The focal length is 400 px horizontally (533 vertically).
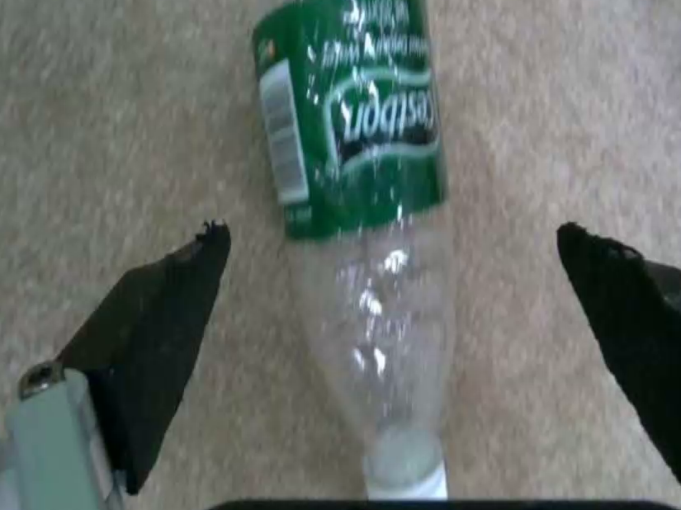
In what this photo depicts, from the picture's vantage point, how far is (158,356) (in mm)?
87

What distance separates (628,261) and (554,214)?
11.3cm

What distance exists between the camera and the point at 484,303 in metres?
0.185

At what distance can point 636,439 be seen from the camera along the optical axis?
226 millimetres

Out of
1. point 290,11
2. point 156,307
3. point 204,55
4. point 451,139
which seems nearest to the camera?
point 156,307

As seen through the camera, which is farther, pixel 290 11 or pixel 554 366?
pixel 554 366

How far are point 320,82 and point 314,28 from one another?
0.037 ft

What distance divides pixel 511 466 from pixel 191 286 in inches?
6.76

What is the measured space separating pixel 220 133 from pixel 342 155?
5.0 cm

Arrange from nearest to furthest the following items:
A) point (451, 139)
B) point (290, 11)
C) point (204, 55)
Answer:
point (290, 11)
point (204, 55)
point (451, 139)

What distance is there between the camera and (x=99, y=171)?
13.3 cm

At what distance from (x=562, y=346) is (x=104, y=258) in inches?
8.17

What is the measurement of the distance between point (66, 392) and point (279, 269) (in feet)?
0.292

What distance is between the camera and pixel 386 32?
0.377 feet

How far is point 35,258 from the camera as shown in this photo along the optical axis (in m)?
0.129

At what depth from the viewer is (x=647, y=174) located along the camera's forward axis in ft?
0.711

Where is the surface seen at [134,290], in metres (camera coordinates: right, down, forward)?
(-0.045, 0.006, 0.090)

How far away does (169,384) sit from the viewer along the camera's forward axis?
9.2 centimetres

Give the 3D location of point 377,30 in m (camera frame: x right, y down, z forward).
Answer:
(0.011, -0.049, 0.114)

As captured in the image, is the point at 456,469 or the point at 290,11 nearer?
the point at 290,11

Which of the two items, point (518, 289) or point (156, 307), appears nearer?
point (156, 307)

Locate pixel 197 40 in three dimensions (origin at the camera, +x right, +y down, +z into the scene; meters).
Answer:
(-0.049, -0.056, 0.139)

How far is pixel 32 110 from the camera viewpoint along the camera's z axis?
0.126m
